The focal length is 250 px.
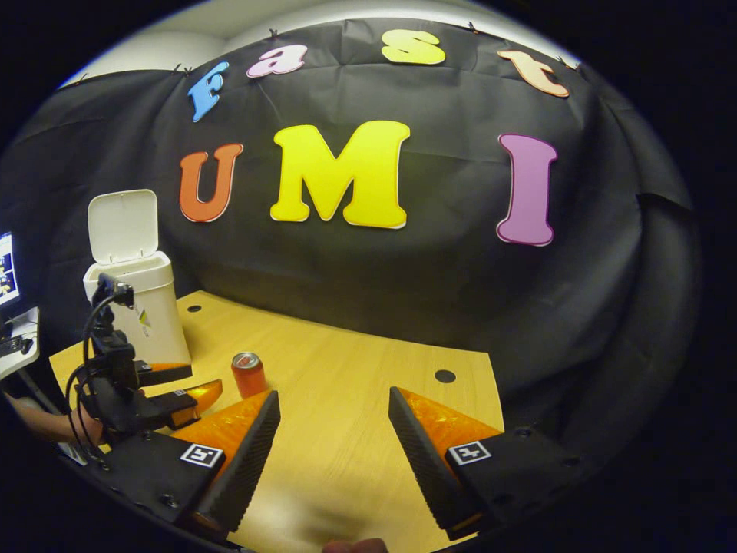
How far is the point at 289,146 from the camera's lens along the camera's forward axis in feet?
1.71

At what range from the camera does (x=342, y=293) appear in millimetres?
636

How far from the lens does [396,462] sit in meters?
0.29

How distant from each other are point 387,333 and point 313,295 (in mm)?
241

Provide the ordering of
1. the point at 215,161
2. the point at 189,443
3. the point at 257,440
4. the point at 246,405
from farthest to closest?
the point at 215,161 > the point at 246,405 > the point at 257,440 > the point at 189,443

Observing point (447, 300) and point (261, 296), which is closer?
point (447, 300)

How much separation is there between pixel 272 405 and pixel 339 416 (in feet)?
1.12

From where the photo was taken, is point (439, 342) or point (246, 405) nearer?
point (246, 405)

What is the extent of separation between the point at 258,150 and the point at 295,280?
0.43 m

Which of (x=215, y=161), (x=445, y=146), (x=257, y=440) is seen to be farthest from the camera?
(x=215, y=161)

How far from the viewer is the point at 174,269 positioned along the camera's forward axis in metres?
0.69

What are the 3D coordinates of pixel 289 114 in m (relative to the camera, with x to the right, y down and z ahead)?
(-0.192, -0.499, 0.503)

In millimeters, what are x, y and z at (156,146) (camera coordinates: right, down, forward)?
(-707, -539, 493)

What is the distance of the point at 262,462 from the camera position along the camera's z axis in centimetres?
8.0

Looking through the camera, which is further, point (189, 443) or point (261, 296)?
point (261, 296)

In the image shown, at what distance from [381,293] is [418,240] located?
177mm

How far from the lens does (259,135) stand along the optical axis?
0.53m

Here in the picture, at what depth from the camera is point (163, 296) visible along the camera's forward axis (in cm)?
34.7

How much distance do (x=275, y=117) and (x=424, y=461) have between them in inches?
30.80

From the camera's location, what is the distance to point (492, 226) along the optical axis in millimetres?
490

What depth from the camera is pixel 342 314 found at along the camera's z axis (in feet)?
2.22

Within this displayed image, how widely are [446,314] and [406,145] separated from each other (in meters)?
0.47

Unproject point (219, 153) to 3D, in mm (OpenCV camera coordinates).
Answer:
(-432, -431, 555)
